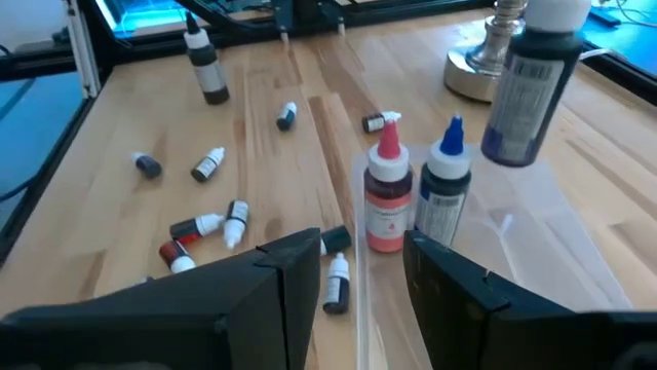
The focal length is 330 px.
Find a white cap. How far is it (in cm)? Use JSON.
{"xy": [552, 15], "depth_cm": 19.2}
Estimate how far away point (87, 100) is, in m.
0.51
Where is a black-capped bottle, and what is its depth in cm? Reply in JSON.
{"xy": [201, 52], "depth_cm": 41.7}
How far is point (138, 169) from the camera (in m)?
0.39
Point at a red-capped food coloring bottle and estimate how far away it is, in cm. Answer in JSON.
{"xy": [388, 175], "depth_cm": 23.2}
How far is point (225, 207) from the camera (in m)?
0.34
